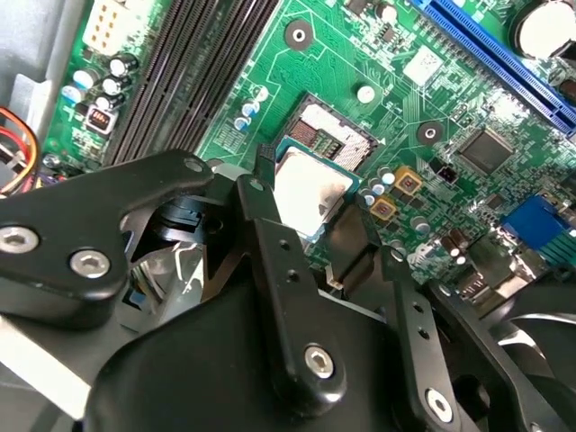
> What depth would a depth sensor at the camera report for the open socket at 337,135 in inches? Round it.
7 inches
> Does the gap between the lens and the cpu at 309,190 exceed 10 inches? Answer yes or no.
no
> Estimate the distance from the camera to the spot at 347,346. Give it in inches. Round it.
3 inches
> Find the real distance, not the image one, between the spot at 40,178 and the spot at 261,127. Give it in inches. Round it.
4 inches
> For the spot at 285,269 and the spot at 261,127, whose distance to the camera is larger?
the spot at 261,127
> Work out how far the spot at 402,134 is from the camera's viewpoint. Give it in inches. Round it.
7 inches
> Next: the spot at 18,94 or the spot at 285,265, which is closer to the camera?
the spot at 285,265
> Taking depth into account, what's the distance between the spot at 285,265 and the cpu at 309,190 in inches? Round it.
3 inches
